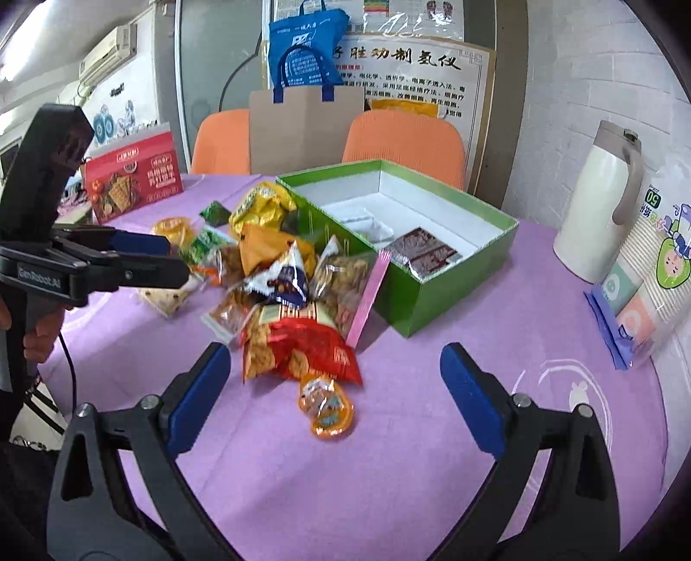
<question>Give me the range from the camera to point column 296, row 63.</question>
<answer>~76.2 cm</answer>
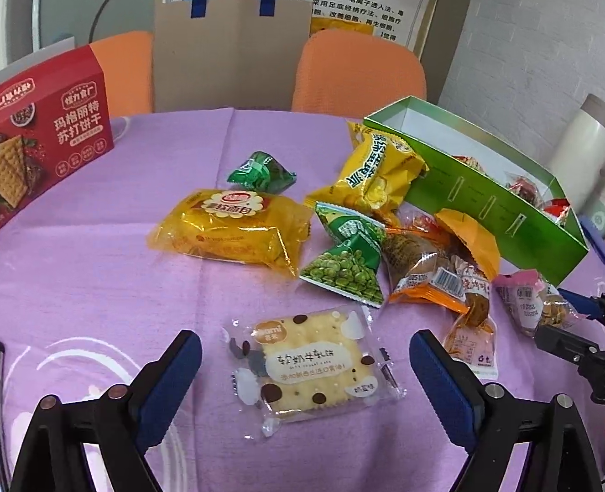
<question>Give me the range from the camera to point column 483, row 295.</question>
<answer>~17.1 cm</answer>
